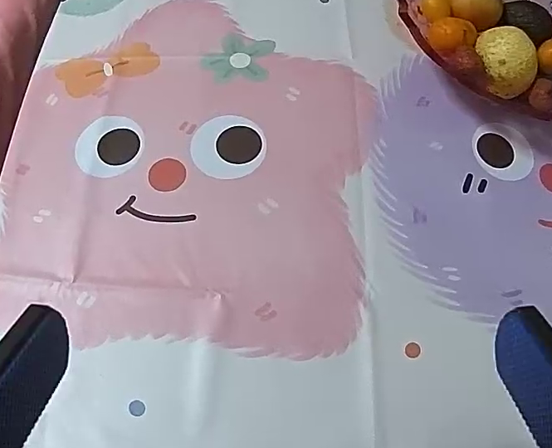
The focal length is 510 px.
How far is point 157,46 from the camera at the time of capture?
0.511 metres

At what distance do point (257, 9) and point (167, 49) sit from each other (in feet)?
0.374

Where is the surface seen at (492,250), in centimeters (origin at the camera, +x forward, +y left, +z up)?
(41.7, -18.7, -2.7)

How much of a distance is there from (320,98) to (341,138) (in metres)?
0.050

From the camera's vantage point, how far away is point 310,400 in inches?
14.40

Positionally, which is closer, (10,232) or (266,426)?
(266,426)

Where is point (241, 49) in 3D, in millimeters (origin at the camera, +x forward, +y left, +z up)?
(509, 36, 181)

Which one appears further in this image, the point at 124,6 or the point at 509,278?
the point at 124,6

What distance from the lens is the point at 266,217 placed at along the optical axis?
0.428 metres

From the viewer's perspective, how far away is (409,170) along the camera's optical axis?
45.0cm

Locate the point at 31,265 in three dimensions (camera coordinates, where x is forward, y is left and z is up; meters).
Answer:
(0.403, 0.208, -0.040)

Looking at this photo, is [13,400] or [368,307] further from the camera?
[368,307]

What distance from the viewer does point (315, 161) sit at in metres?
0.453

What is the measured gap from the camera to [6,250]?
40.9 cm

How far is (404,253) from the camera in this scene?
0.417 m

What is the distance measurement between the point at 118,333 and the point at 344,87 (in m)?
0.311

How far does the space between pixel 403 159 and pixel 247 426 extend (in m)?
0.267

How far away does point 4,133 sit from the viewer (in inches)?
27.92

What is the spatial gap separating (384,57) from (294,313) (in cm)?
28.7

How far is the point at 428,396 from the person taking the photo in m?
0.366

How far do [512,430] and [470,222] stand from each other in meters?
0.184

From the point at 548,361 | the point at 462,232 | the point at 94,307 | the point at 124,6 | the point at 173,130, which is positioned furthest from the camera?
the point at 124,6

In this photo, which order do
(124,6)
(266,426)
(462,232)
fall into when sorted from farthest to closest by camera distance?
(124,6) > (462,232) > (266,426)
